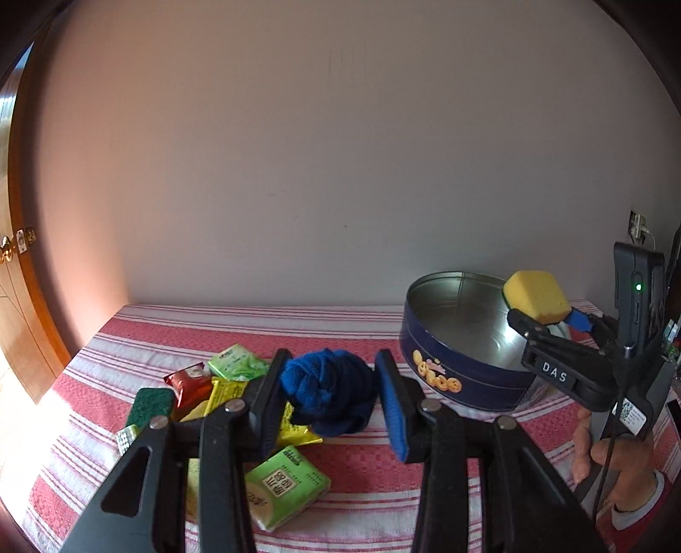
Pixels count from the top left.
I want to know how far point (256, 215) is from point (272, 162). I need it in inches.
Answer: 3.4 in
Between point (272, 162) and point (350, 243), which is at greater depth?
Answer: Point (350, 243)
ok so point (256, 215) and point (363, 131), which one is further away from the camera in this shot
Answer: Point (256, 215)
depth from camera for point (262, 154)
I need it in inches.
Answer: 13.4 in
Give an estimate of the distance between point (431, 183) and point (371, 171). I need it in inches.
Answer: 3.8 in
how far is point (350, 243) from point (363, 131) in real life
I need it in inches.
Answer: 7.0 in
